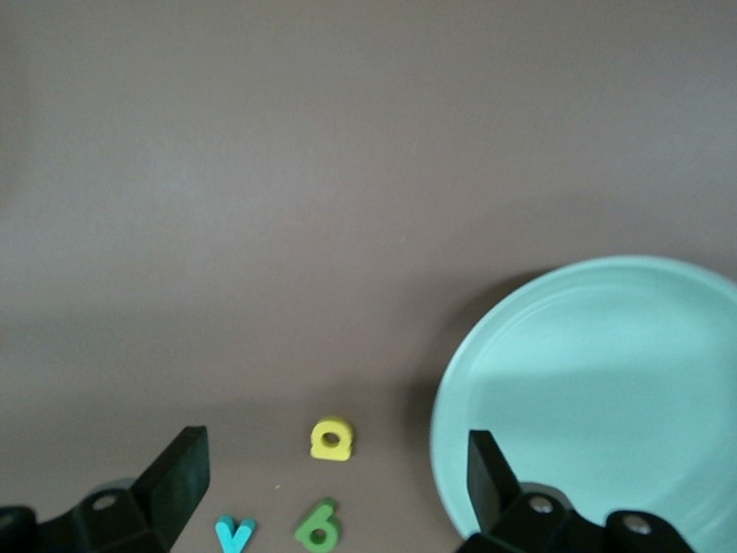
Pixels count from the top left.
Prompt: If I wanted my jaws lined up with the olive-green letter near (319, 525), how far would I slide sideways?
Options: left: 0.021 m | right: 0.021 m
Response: left: 0.021 m

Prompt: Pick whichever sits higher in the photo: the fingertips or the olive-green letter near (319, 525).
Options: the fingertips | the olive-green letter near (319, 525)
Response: the fingertips

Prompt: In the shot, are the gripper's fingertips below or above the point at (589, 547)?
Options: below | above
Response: above

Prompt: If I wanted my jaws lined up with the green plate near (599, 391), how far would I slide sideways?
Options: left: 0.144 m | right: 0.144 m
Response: right: 0.144 m

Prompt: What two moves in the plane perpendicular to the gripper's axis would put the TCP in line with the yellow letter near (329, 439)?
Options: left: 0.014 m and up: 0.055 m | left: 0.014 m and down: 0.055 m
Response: left: 0.014 m and down: 0.055 m

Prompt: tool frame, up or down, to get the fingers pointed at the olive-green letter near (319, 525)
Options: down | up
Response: down

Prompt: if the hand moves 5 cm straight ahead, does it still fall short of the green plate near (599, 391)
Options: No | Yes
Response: Yes

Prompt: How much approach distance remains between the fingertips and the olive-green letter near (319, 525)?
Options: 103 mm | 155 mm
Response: 103 mm

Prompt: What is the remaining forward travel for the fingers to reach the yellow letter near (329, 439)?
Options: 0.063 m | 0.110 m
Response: 0.110 m

